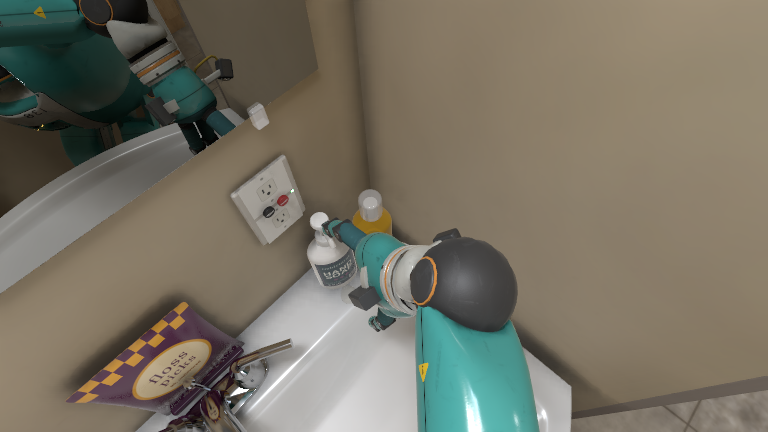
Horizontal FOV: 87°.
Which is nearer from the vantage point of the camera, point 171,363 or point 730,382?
point 730,382

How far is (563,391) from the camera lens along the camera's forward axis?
594mm

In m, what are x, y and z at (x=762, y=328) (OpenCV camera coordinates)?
(0.296, 0.088, 0.317)

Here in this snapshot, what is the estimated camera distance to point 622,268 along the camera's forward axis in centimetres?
38.4

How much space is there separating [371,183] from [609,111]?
427 millimetres

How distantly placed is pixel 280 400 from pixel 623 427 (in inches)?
50.91

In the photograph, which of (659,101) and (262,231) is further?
(262,231)

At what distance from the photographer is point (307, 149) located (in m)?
0.488

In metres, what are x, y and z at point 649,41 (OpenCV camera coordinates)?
(0.156, -0.102, 0.238)

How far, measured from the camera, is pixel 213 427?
0.497 meters

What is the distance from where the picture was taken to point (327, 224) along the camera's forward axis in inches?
18.76

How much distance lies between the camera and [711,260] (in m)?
0.308

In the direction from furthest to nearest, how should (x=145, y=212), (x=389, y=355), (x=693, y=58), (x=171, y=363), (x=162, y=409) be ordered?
(x=389, y=355)
(x=162, y=409)
(x=171, y=363)
(x=145, y=212)
(x=693, y=58)

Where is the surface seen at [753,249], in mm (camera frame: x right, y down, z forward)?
(254, 23, 279)

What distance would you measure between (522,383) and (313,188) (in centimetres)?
38.6

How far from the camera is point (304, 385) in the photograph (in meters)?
0.632

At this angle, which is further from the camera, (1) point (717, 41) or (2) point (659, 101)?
(2) point (659, 101)

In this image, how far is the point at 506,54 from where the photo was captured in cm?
31.4

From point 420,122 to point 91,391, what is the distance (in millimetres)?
451

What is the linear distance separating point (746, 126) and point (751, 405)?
5.606 feet

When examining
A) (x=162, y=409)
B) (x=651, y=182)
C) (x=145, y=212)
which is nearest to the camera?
(x=651, y=182)

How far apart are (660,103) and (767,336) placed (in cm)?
21.8

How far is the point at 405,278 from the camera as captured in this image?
0.293 metres
